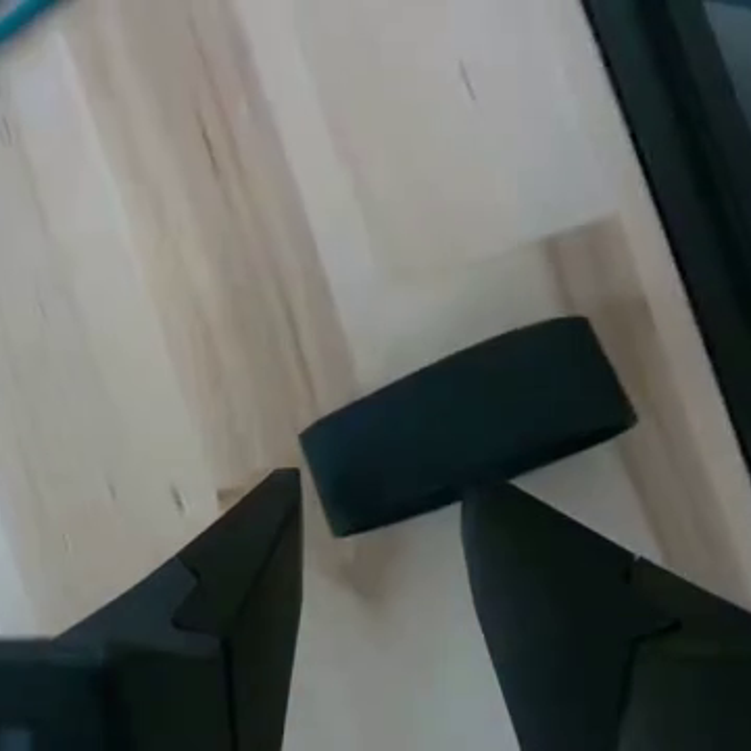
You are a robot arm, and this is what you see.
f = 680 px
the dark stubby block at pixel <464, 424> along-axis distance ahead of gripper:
0.009 m
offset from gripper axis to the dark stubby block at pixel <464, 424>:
0.014 m to the right, 0.010 m up
